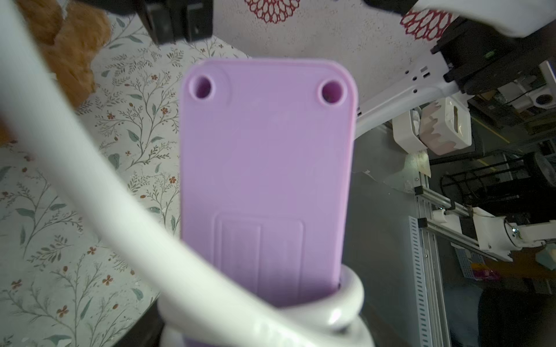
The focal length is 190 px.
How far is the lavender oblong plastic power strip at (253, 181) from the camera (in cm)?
5.8
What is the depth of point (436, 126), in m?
0.636
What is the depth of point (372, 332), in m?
0.060
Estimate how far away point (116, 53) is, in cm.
45.2
